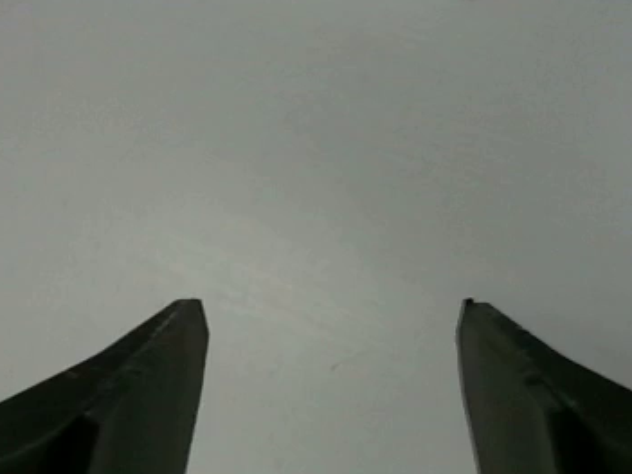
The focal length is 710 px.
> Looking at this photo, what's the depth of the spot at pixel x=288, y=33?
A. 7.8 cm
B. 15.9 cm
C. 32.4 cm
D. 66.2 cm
C
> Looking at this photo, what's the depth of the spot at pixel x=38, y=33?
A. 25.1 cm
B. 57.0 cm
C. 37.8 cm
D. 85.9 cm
C
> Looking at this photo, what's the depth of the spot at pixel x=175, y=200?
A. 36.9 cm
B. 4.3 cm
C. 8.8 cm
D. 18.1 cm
A
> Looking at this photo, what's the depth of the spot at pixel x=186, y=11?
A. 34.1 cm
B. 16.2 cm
A
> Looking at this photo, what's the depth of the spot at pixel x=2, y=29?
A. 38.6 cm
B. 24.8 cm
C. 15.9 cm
A
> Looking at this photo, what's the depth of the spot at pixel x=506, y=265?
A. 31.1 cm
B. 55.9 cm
A
